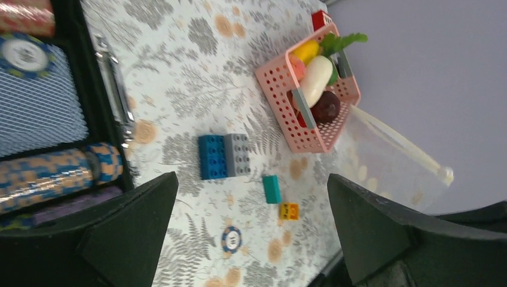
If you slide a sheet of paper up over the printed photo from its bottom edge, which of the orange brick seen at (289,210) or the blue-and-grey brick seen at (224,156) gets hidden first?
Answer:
the orange brick
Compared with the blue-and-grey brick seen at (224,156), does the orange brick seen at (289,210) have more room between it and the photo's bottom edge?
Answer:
no
